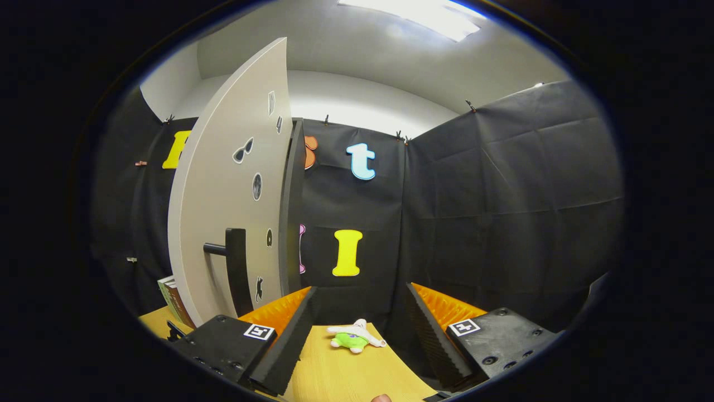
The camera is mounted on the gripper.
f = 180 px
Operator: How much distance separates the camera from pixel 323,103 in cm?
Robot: roughly 107.1 centimeters
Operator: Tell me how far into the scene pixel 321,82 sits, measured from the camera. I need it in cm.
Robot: roughly 108.9 centimeters
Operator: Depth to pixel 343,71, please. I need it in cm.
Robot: roughly 117.5 centimeters
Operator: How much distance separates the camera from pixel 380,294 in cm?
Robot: roughly 102.7 centimeters
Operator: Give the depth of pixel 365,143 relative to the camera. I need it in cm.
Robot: roughly 109.8 centimeters
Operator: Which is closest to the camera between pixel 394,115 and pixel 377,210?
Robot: pixel 377,210
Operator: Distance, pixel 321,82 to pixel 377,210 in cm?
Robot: roughly 121.3 centimeters
